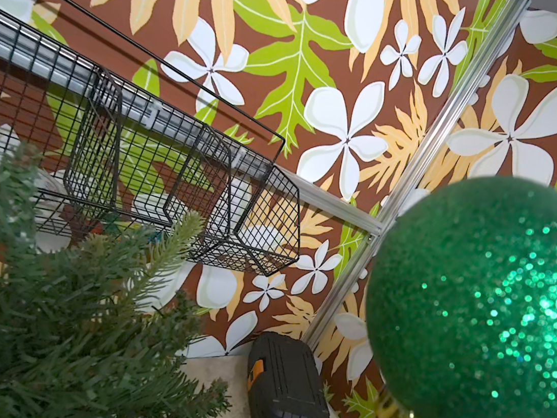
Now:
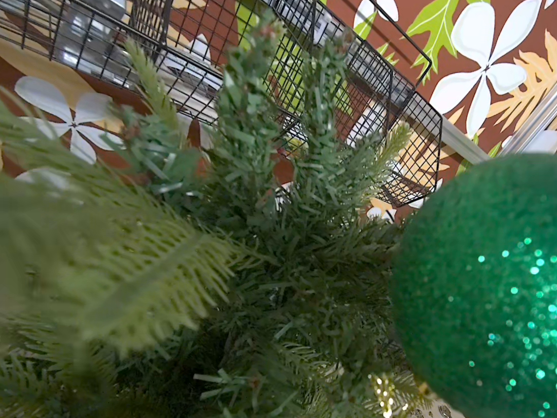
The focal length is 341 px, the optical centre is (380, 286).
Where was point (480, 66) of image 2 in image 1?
[340, 139]
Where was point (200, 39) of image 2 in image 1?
[0, 127]
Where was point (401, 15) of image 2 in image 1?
[246, 100]
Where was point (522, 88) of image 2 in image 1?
[387, 155]
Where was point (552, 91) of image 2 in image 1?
[415, 155]
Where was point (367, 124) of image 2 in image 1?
[230, 200]
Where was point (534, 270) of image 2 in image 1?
moved
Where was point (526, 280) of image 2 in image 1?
moved
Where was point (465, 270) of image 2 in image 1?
moved
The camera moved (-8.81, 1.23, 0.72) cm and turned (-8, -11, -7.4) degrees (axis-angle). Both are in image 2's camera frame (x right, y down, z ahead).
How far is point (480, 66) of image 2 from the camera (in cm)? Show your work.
In image 1: (340, 139)
Lens distortion: small, but non-square pixels can throw off triangulation
Estimated depth: about 58.4 cm
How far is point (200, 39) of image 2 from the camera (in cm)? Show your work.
In image 1: (0, 127)
Lens distortion: small, but non-square pixels can throw off triangulation
Estimated depth: about 37.1 cm
